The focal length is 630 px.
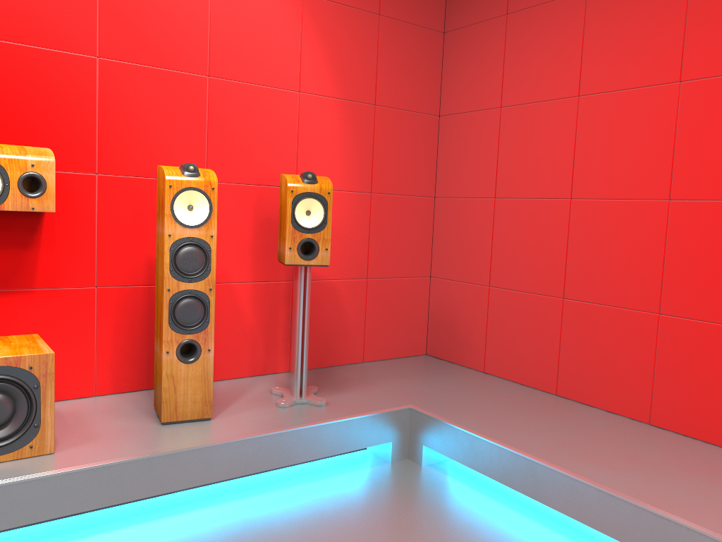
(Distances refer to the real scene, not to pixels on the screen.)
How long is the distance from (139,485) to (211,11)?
213 centimetres

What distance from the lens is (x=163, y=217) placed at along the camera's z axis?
2467 mm

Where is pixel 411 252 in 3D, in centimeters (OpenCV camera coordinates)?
(31, -11, 385)

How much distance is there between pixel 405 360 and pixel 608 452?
1542 millimetres

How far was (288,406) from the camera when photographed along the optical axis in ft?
9.23

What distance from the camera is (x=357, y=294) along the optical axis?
143 inches

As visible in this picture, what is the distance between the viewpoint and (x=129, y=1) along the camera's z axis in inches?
108

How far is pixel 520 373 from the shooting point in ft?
11.1

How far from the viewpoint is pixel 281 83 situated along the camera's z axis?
3221 mm

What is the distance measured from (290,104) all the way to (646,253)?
188 cm

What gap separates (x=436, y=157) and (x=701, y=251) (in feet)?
5.63

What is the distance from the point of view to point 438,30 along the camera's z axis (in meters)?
3.80

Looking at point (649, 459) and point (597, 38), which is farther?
point (597, 38)

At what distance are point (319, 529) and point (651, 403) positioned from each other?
1585 mm

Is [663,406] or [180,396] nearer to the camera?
[180,396]

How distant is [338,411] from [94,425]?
1006 mm

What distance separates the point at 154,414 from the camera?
263 centimetres

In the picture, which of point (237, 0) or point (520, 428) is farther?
point (237, 0)

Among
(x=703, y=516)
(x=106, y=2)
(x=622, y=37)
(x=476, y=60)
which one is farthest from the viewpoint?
(x=476, y=60)

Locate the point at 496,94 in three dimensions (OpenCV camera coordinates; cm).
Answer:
(75, -99, 349)

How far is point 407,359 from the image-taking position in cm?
385

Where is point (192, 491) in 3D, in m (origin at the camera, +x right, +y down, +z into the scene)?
(-0.67, 0.88, 2.49)

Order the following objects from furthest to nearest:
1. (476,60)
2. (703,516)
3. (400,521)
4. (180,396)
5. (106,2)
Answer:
(476,60) → (106,2) → (180,396) → (400,521) → (703,516)
